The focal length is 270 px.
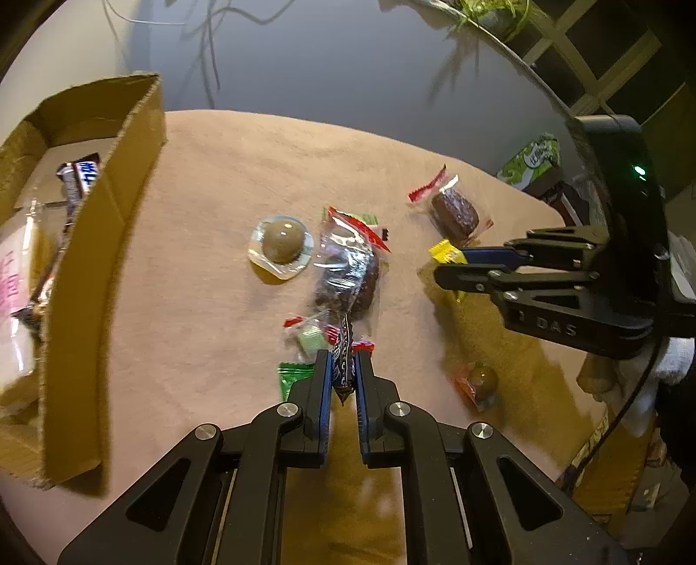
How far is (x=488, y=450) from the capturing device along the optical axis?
0.188 feet

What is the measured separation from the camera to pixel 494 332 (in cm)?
21.1

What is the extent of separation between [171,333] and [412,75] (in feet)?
2.294

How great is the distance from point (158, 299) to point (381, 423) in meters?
0.136

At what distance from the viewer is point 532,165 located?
649 millimetres

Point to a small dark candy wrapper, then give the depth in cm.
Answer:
(342,365), 11.8 cm

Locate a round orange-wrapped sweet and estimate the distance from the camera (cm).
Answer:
(479, 383), 17.1 cm

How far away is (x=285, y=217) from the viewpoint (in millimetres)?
176

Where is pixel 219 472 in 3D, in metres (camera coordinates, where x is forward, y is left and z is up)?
(0.059, 0.037, -0.054)

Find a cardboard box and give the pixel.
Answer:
(87, 244)

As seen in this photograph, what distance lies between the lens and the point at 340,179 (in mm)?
207

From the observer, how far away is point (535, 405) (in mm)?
202

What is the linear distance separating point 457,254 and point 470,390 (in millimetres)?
99

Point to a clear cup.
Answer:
[282, 243]

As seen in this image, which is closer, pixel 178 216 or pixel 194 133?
pixel 178 216

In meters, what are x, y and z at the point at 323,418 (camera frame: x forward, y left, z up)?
(0.081, 0.006, -0.042)

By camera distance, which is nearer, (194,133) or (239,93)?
(194,133)

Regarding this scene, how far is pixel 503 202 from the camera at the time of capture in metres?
0.302

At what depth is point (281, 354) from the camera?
14.5 cm

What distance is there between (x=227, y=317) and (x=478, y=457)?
5.39 inches

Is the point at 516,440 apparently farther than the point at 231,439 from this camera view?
Yes

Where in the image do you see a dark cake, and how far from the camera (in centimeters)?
(348, 274), 15.0 centimeters

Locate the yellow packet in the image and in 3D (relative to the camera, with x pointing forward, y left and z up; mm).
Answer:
(446, 252), at (180, -74, 27)
